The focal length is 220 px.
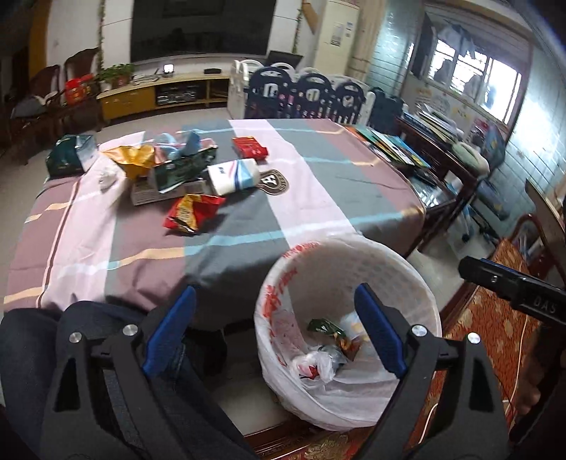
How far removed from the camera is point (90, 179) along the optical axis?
358 millimetres

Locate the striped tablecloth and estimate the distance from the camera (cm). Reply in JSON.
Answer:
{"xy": [318, 197], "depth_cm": 41.3}

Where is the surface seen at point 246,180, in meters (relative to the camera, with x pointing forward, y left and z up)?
(0.363, 0.046, 0.079)

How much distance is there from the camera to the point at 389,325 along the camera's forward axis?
0.246ft

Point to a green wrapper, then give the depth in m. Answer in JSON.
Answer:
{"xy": [324, 326], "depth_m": 0.405}

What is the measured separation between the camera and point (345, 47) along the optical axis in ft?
6.22

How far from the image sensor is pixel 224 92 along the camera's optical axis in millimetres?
2055

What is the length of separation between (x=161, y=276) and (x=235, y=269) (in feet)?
0.33

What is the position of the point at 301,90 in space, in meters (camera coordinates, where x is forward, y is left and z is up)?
(1.481, -0.222, 1.095)

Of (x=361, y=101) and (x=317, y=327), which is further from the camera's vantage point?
(x=361, y=101)

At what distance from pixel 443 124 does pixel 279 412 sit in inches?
53.61

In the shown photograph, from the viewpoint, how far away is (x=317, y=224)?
1.181ft

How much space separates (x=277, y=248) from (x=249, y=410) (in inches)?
20.25

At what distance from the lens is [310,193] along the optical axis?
0.42 m

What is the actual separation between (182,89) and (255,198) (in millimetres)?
2224

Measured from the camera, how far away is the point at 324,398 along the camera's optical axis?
275mm

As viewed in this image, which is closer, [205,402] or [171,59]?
[205,402]

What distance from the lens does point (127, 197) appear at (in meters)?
0.34

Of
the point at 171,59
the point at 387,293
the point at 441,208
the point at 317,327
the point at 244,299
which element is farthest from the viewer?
the point at 171,59
